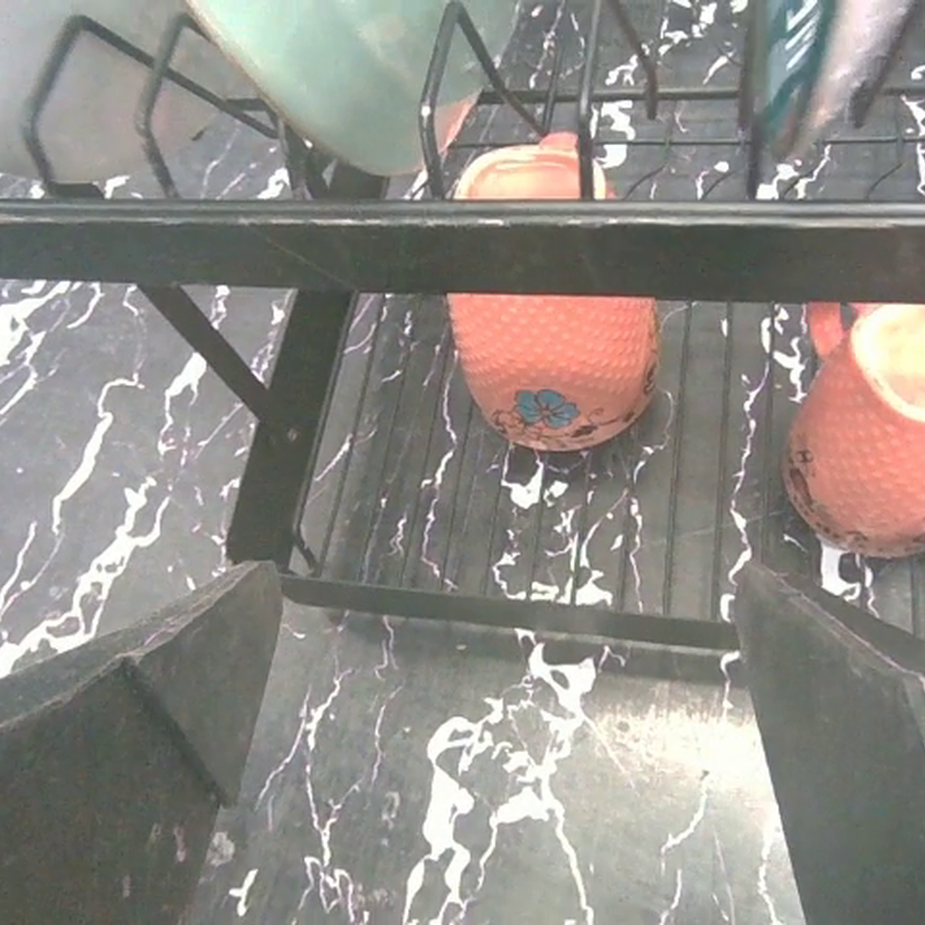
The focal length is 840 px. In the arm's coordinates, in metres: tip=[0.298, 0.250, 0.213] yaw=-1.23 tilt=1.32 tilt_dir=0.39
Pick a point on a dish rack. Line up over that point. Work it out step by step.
Dish rack: at (650, 550)
Going straight down, the gripper lands at: (593, 730)
Gap right in the picture ≈ 0.027 m
Gap up in the picture ≈ 0.071 m
Picture right, in the arm's axes = (cos(yaw), sin(yaw)) = (cos(-1.23), sin(-1.23)) = (0.334, -0.942)
Picture up, in the arm's axes = (-sin(yaw), cos(yaw)) = (0.942, 0.334)
Move = gap right · picture right + gap up · picture up = 0.027 · (0.334, -0.942) + 0.071 · (0.942, 0.334) = (0.076, -0.002) m
Target = tip + move = (0.298, 0.250) + (0.076, -0.002) = (0.374, 0.248) m
Length of the move = √(0.076² + (-0.002)²) = 0.076 m
Already lined up (within 0.02 m)? 0.076 ≥ 0.02, so no
